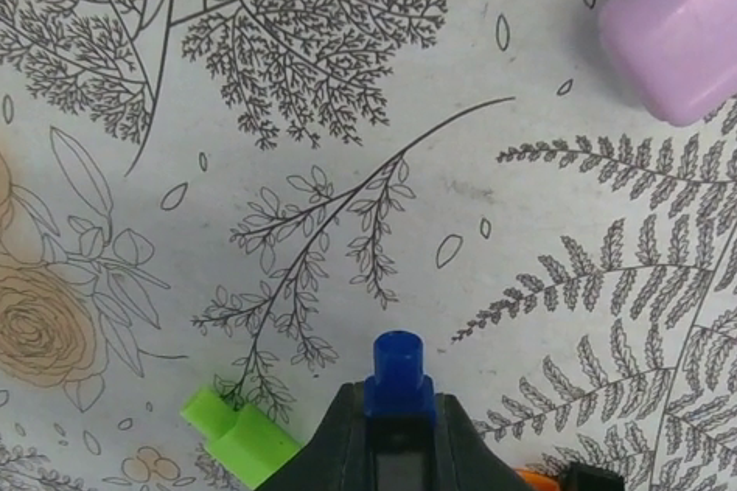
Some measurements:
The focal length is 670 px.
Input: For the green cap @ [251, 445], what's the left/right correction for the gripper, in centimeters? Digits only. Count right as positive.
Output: -3.9
